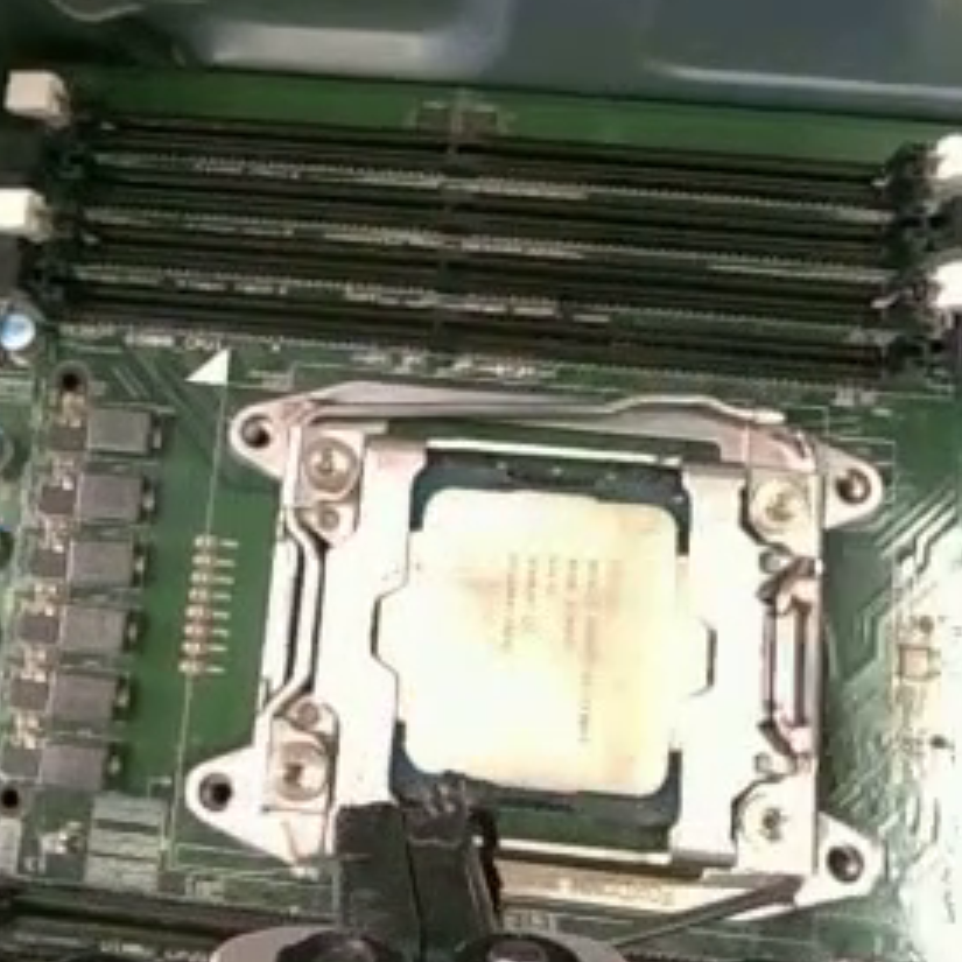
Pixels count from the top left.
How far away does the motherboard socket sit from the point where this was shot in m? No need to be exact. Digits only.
0.21
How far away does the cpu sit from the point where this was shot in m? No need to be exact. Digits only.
0.21
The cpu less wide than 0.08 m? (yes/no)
yes
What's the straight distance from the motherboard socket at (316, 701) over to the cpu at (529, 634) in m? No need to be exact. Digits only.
0.03
